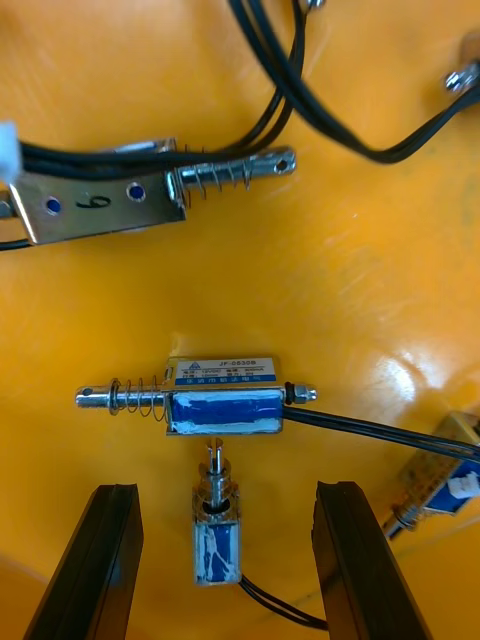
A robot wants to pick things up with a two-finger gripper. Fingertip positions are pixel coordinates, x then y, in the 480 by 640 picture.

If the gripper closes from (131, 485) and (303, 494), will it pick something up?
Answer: Yes

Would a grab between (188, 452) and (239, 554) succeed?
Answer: No

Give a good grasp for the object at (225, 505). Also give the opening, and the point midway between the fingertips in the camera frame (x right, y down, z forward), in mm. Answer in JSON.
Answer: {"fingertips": [[157, 504], [273, 495]], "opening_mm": 38, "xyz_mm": [-5, 61, 126]}

